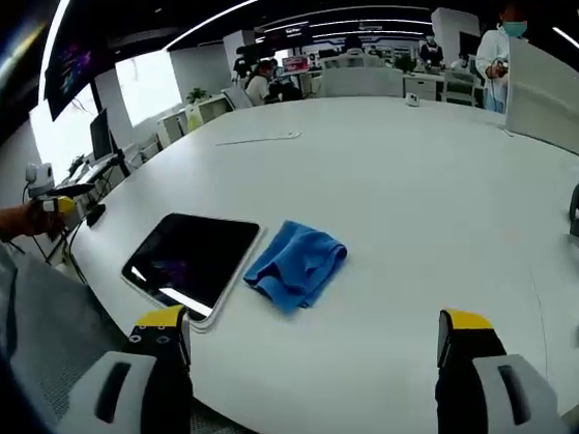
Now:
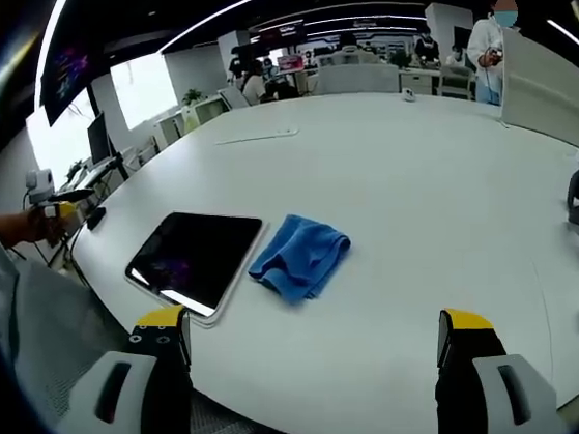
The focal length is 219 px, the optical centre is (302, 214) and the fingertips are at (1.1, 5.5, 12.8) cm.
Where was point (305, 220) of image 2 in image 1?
[302, 226]
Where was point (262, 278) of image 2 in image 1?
[257, 285]
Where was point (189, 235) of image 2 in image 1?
[187, 236]
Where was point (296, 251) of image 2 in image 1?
[292, 259]
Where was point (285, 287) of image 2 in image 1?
[279, 296]
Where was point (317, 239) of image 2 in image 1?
[314, 247]
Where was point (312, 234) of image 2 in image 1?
[309, 242]
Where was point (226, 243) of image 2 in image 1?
[223, 246]
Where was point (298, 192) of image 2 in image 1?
[297, 196]
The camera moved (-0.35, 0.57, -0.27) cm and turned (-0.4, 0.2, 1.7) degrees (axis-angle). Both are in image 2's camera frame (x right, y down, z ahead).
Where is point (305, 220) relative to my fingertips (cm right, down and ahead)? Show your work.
Same point in image 1: (302, 226)
Lens distortion: small
With the camera's turn undone = (302, 226) rotated by (0.4, -0.2, -1.7) degrees = (302, 224)
Shift in y = 224 - 220 = 4 px, too small to triangulate
Depth by eye ≈ 26.2 cm
Right of the camera = (x - centre x) * depth / focal length = (305 - 302) * 26.2 / 219 = 0.4 cm
Down from the camera = (y - centre y) * depth / focal length = (220 - 214) * 26.2 / 219 = 0.7 cm
Offset = (right, down, depth) - fingertips = (0.4, 0.7, 26.2) - (1.1, 5.5, 12.8) = (-0.7, -4.8, 13.4) cm
If I closed now, would that point be between the fingertips? no
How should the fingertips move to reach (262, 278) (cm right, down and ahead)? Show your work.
Same point in image 1: (257, 285)
Lens distortion: small
With the camera's turn undone = (257, 285) rotated by (0.4, -0.2, -1.7) degrees = (258, 285)
Shift in y = 285 - 278 = 7 px, too small to triangulate
Depth by eye ≈ 21.7 cm
Right of the camera ≈ -4.1 cm
Down from the camera ≈ 6.5 cm
Offset = (right, down, depth) - fingertips = (-4.1, 6.5, 21.7) - (1.1, 5.5, 12.8) = (-5.2, 1.0, 8.9) cm
If I closed now, would that point be between the fingertips? no
